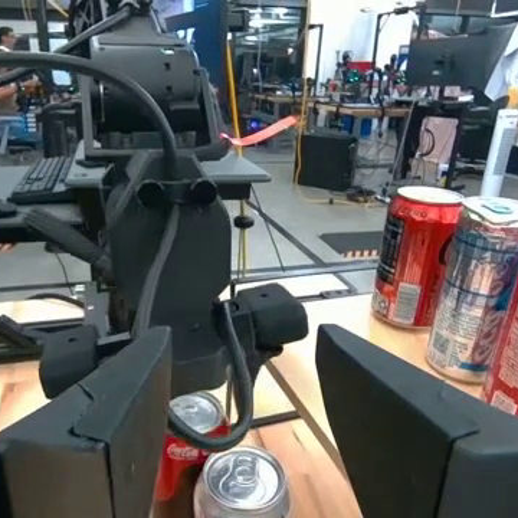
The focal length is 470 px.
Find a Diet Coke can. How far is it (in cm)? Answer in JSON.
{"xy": [242, 489], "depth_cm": 29.6}
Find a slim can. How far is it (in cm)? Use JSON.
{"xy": [501, 223], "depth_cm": 31.3}
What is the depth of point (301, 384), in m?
0.357
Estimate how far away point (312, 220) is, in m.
3.771
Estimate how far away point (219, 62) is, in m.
0.968
